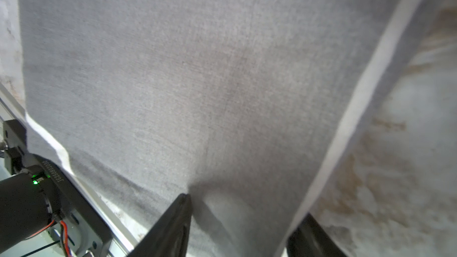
Q1. Looking at the image, does the grey cloth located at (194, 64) sit to the right of the end effector?
A1. No.

Q2. How far must the end effector move forward until its tips are level with the grey cloth? (in cm) Just the number.
A2. 0.6

Q3. vertical offset, wrist-cam image, gripper line to the grey cloth
(in cm) Just the number. Count up as positive.
A3. +7.1

